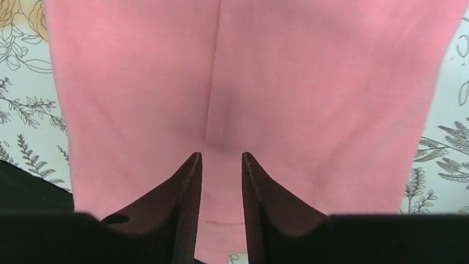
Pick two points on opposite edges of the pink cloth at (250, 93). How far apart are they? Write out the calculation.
True span ≈ 21.1 cm
Opposite edges: (58, 93), (432, 93)
Span in pixels = 432 − 58 = 374 px
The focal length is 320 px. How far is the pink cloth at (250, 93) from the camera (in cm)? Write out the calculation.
Depth = focal length × true span / span in pixels = 320 × 21.1 / 374 = 18.1 cm
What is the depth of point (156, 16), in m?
0.169
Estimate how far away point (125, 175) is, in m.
0.208
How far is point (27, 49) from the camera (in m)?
0.190
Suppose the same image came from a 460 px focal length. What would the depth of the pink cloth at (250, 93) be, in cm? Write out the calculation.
Depth = focal length × true span / span in pixels = 460 × 21.1 / 374 = 26.0 cm
